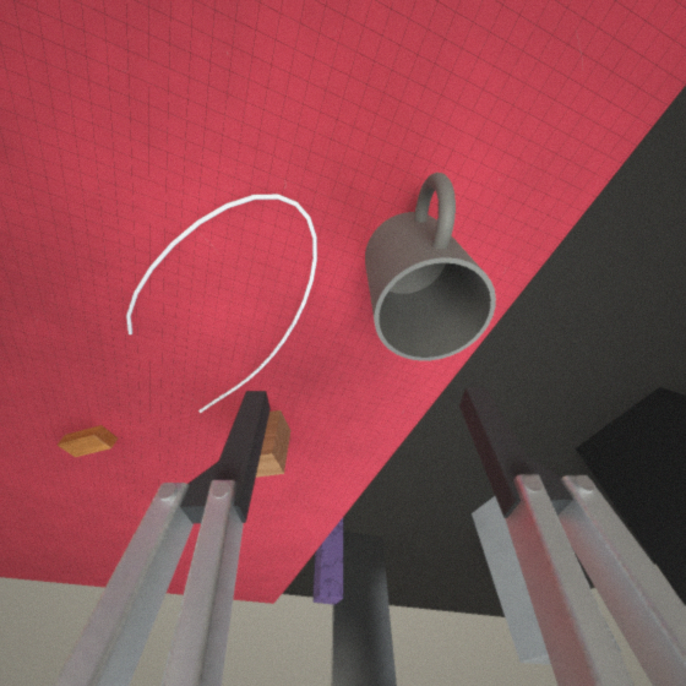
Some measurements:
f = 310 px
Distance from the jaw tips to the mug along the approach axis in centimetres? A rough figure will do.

17 cm.

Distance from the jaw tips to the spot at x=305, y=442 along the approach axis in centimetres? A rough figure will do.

18 cm.

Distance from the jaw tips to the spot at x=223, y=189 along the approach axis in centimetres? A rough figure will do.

19 cm.

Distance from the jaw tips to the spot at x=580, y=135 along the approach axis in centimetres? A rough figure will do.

19 cm.

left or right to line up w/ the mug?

Right, I think.

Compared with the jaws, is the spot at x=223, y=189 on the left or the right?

My answer: left.

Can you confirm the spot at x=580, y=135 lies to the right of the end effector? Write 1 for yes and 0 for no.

1

